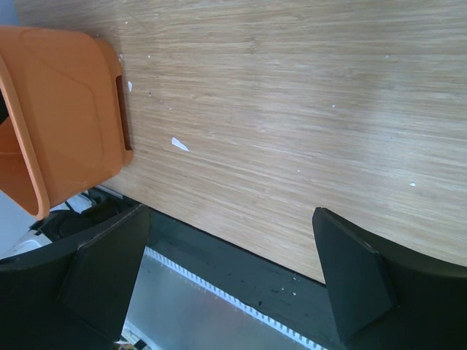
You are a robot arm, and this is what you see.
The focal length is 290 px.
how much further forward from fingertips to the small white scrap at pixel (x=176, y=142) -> 23.1 centimeters from the fingertips.
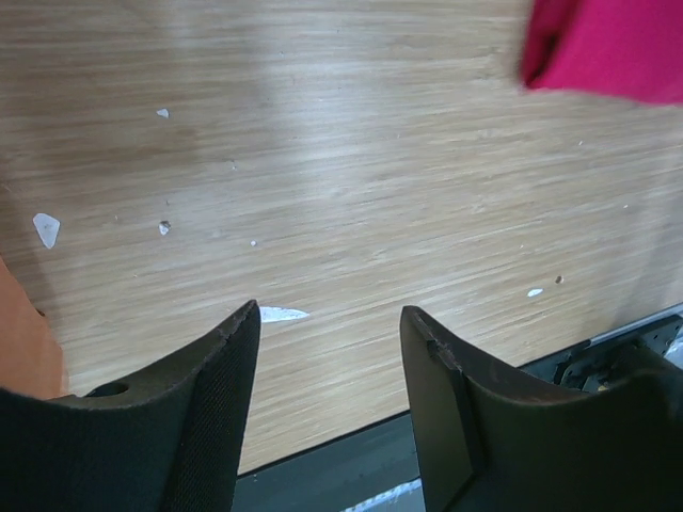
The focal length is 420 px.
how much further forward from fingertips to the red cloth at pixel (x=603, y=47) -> 16.2 centimeters from the fingertips.
